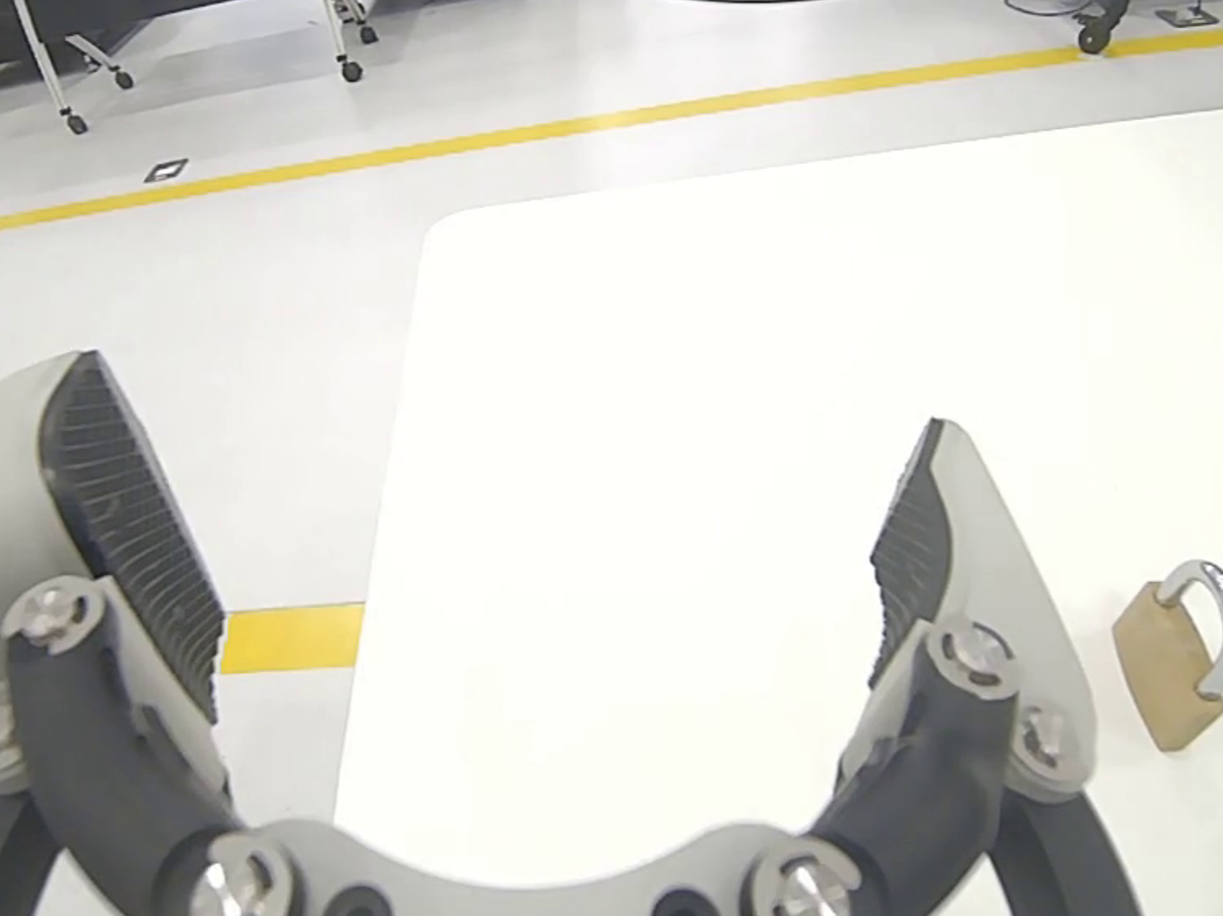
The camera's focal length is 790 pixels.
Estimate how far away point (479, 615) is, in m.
0.321
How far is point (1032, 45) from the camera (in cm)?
202.0
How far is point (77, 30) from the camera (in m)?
2.821
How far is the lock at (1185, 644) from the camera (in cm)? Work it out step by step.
Actual span ≈ 4.1 cm
Edges: (1151, 582), (1222, 712)
Span in pixels = √((1222 - 1151)² + (712 - 582)²) = 148 px
Depth = focal length · actual span / span in pixels = 790 · 4.1 / 148 = 21.9 cm
